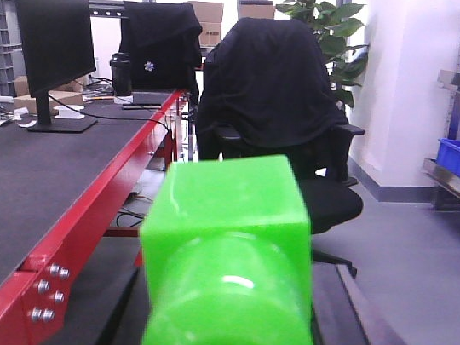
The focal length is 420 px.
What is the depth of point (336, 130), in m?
1.802
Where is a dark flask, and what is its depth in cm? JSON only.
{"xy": [121, 73], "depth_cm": 173.3}
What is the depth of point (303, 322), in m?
0.078
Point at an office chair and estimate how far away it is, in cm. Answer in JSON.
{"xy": [273, 100], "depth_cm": 182.7}
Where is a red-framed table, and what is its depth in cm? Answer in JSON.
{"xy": [95, 219], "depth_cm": 85.0}
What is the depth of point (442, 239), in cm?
222.6
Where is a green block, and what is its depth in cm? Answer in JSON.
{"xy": [227, 312], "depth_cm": 7.5}
